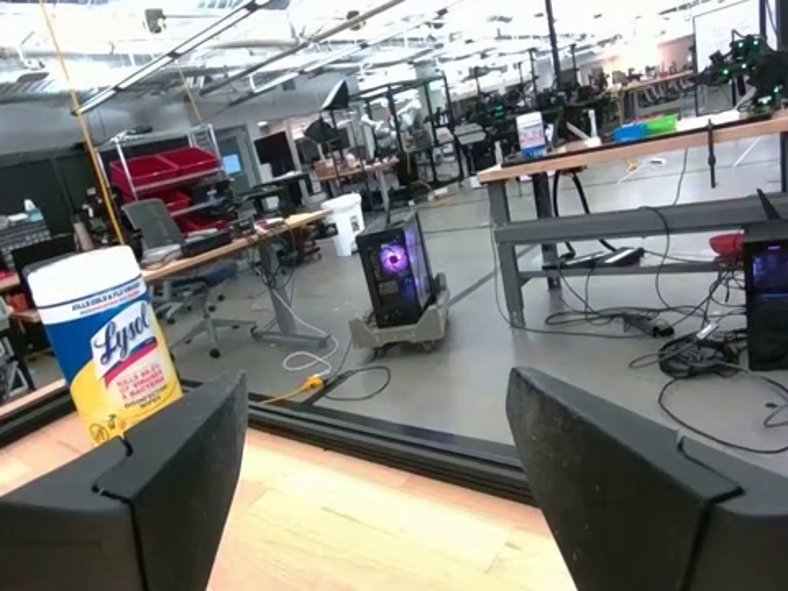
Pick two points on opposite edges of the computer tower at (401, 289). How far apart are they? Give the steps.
True span ≈ 47.9 cm
Opposite edges: (387, 229), (410, 324)
Span in the image = √((410 - 387)² + (324 - 229)²) = 98 px
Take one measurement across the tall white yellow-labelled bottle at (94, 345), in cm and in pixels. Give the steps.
True span ≈ 9.7 cm
Opposite edges: (58, 359), (155, 322)
Span in the image = √((155 - 58)² + (359 - 322)²) = 104 px
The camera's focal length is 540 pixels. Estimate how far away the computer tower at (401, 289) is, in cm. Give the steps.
Depth = focal length × true span / span in the image = 540 × 47.9 / 98 = 263.9 cm
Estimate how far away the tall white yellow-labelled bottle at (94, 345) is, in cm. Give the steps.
Depth = focal length × true span / span in the image = 540 × 9.7 / 104 = 50.4 cm
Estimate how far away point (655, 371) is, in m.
1.955
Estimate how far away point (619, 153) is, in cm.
165.7
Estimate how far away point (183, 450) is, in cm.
7.2
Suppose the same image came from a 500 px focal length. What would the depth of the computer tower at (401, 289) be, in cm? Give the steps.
Depth = focal length × true span / span in the image = 500 × 47.9 / 98 = 244.4 cm
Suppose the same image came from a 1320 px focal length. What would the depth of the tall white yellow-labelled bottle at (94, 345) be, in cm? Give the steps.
Depth = focal length × true span / span in the image = 1320 × 9.7 / 104 = 123.1 cm
